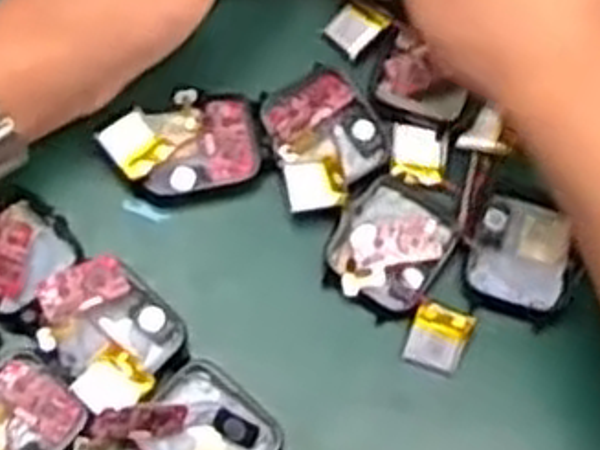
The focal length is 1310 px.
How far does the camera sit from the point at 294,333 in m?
0.451

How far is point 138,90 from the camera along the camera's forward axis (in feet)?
1.491

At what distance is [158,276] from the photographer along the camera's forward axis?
453 mm

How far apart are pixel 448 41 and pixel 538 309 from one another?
0.328 feet

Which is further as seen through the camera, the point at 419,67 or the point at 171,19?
the point at 419,67

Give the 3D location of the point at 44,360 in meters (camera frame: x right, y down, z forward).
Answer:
(-0.084, 0.045, 0.429)

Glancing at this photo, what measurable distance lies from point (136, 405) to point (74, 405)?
23 millimetres

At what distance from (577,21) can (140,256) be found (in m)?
0.166

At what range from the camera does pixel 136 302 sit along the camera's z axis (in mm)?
440

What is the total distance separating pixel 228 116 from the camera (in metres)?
0.462

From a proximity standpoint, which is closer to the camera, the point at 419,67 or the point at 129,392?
the point at 129,392

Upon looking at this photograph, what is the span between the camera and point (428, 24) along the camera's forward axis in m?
0.418

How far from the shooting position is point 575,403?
44.7 cm

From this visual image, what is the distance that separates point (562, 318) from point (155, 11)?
174 millimetres

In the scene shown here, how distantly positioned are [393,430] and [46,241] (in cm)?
13.4

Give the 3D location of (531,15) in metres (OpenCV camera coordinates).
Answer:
(0.070, -0.063, 0.398)

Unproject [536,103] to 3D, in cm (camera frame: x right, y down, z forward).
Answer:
(7.1, -3.6, 39.7)

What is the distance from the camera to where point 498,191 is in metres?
0.463

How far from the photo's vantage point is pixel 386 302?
0.447m

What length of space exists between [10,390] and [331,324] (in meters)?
0.111
